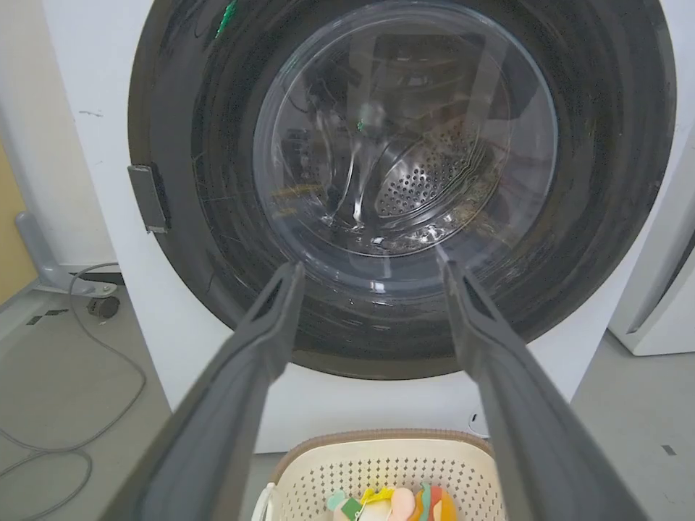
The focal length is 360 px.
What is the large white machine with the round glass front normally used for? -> It is normally used for washing clothes.
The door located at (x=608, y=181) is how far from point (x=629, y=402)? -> 591 mm
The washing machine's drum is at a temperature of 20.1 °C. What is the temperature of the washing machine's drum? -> 20.1 °C
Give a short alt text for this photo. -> Gripper facing a front-loading washing machine above a laundry basket
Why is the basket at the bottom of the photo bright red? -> It isn't red; it's cream or off-white.
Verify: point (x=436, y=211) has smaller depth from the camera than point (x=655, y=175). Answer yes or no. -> no
